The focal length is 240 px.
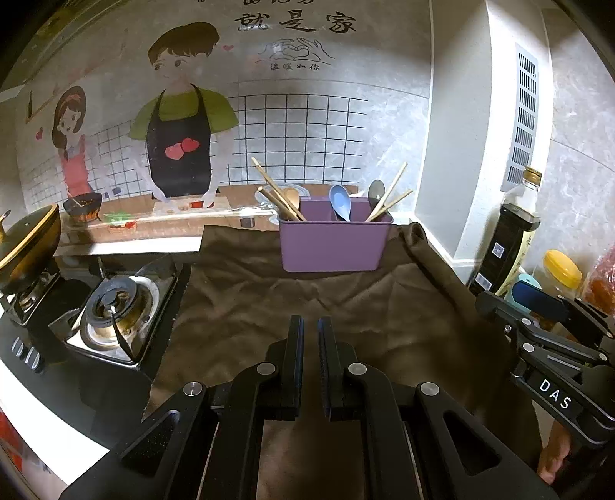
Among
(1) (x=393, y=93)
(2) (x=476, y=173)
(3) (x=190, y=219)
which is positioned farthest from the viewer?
(3) (x=190, y=219)

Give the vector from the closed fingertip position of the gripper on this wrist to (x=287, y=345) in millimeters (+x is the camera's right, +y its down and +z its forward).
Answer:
(-9, 2, -35)

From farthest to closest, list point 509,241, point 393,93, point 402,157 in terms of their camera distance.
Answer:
point 402,157, point 393,93, point 509,241

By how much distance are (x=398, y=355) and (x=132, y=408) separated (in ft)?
1.16

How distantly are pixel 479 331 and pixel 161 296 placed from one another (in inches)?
20.26

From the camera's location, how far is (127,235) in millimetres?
500

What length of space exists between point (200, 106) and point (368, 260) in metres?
0.46

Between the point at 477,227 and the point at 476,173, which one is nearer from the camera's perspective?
the point at 476,173

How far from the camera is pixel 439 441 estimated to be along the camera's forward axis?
0.134 ft

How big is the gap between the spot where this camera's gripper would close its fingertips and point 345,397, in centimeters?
6.5

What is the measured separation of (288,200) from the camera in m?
0.40

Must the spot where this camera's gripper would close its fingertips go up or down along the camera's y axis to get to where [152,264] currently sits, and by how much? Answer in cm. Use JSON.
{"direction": "up", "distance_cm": 2.7}

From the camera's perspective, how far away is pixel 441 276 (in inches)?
14.37

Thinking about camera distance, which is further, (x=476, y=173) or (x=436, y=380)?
(x=476, y=173)

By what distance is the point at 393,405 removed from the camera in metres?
0.06

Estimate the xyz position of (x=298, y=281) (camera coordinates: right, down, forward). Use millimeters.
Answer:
(-17, 35, 392)

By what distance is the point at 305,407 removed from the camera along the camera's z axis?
22.5 cm

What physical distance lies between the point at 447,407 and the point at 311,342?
0.26m

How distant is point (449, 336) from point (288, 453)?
274 mm

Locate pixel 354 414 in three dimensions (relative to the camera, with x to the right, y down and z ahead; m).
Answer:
(0.015, 0.051, 0.064)

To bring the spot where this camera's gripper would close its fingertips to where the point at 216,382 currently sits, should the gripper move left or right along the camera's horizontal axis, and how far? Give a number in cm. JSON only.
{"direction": "left", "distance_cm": 10.9}

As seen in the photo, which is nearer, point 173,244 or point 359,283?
point 359,283

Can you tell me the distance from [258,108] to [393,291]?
16.81 inches

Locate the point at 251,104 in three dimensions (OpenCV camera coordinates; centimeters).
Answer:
(-11.1, -30.5, 38.3)

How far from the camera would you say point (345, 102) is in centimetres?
39.0

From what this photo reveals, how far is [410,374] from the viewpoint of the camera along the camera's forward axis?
0.26 meters

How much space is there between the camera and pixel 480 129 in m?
0.26
